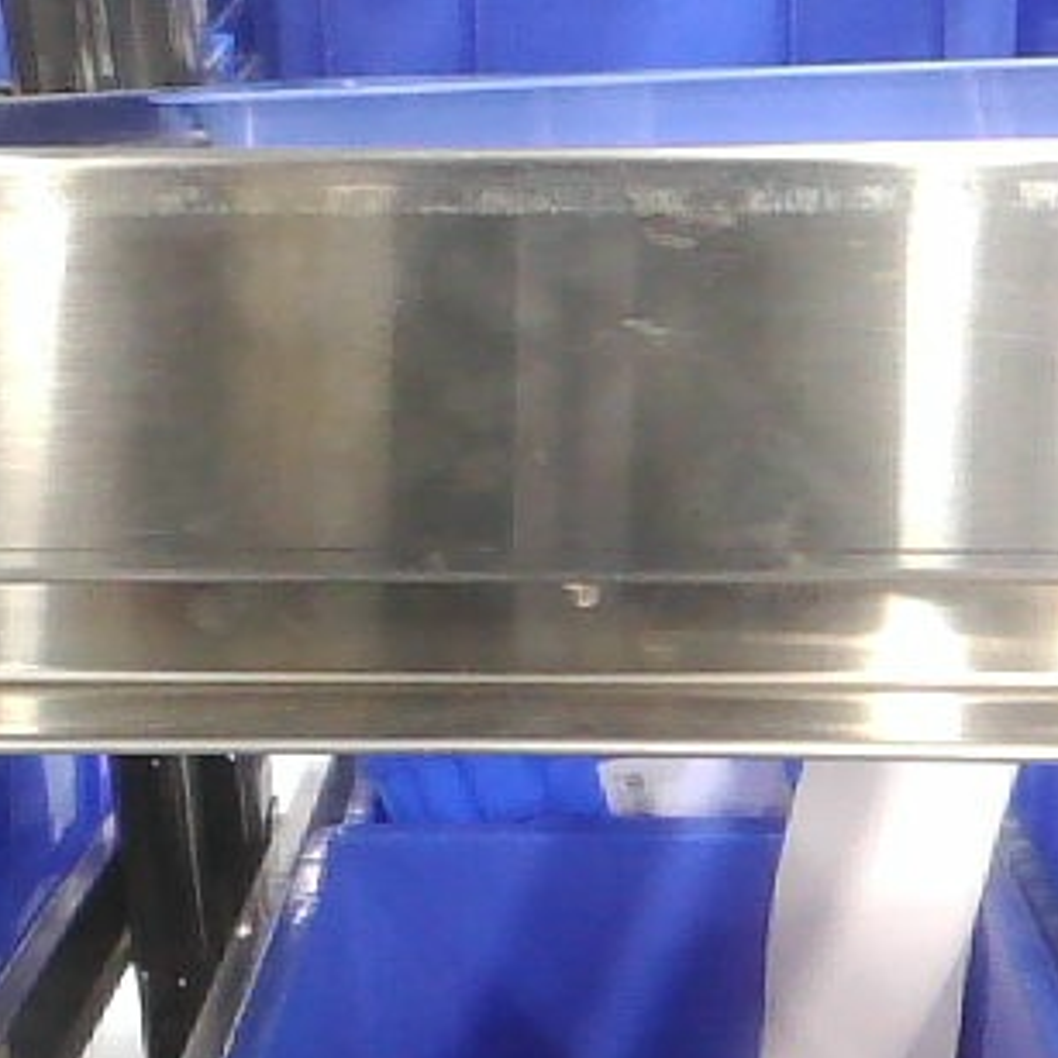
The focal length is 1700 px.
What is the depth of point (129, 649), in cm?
31.2
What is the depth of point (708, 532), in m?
0.27
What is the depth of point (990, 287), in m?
0.26
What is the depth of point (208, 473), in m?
0.27
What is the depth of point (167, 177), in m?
0.26
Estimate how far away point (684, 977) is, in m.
0.89
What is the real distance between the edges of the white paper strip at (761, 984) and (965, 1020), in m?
0.11
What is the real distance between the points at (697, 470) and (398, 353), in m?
0.05
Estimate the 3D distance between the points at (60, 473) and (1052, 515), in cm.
15.8
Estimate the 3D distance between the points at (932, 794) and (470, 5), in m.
0.43
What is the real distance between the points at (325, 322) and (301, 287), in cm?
0.6
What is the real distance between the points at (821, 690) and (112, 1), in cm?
86.9
